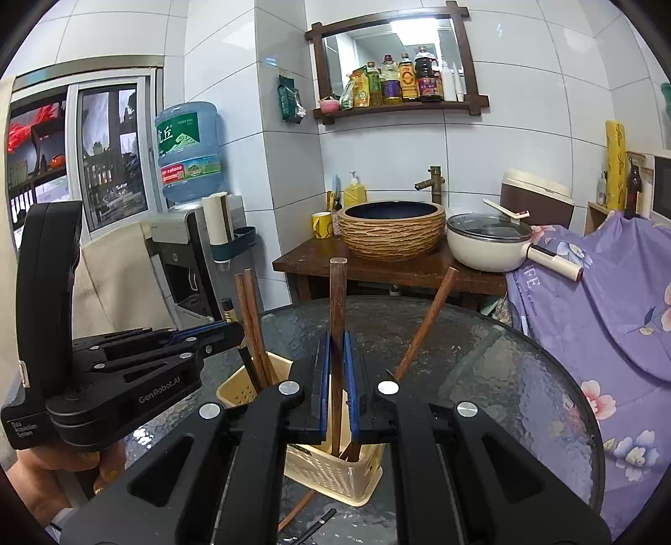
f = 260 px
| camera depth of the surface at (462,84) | 74.7 cm |
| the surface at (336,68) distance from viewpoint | 95.8 cm |
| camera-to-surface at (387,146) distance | 102.9 cm |
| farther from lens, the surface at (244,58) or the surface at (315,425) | The surface at (244,58) |
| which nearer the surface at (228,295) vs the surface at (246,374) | The surface at (246,374) |
